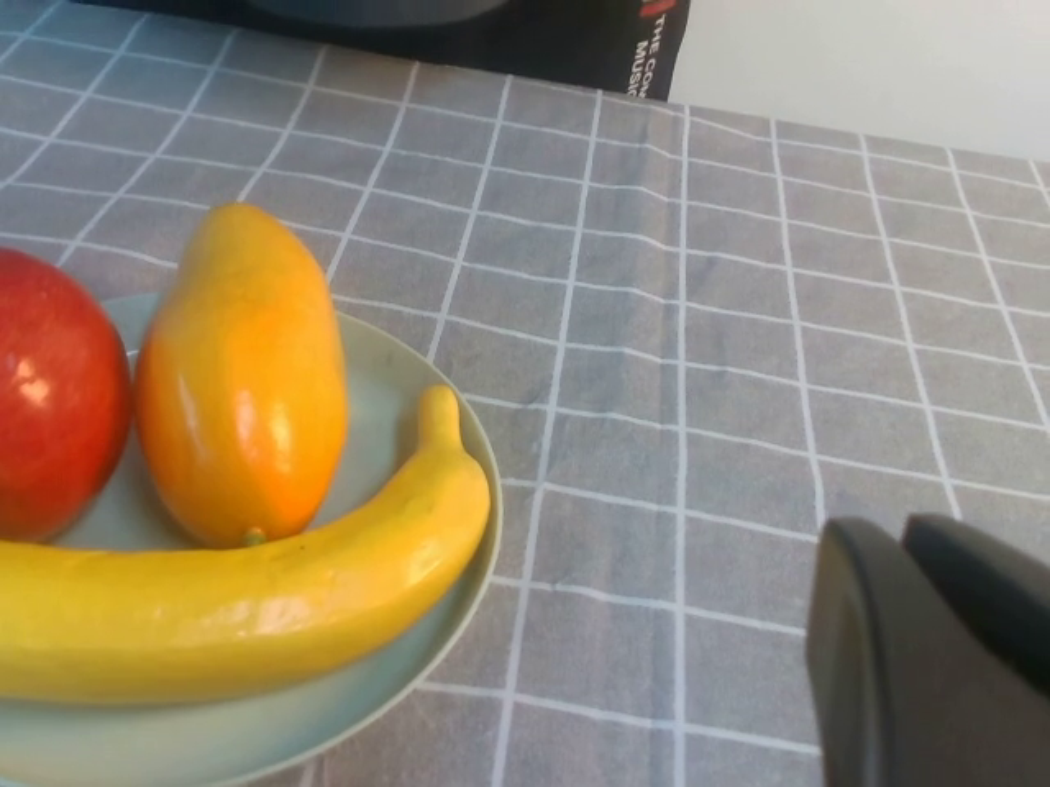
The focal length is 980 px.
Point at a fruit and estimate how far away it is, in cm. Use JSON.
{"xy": [63, 361], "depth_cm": 27.4}
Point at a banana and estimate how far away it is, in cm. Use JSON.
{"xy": [194, 623], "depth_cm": 24.2}
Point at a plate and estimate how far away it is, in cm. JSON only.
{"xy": [235, 741], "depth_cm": 25.1}
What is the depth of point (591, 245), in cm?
43.8
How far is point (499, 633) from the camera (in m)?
0.289
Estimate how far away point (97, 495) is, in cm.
29.1
